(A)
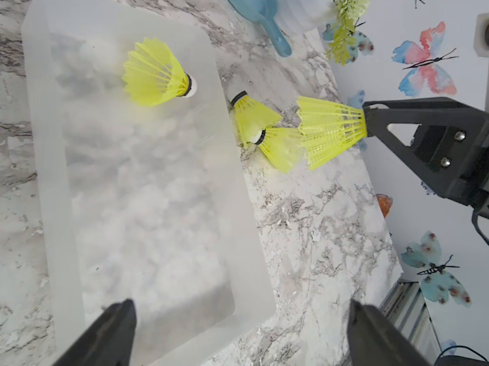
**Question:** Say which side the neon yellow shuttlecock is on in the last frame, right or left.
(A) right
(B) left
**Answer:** (B)

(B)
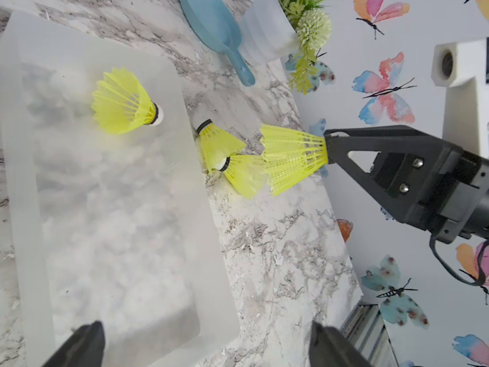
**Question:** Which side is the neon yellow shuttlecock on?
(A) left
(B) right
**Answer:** (A)

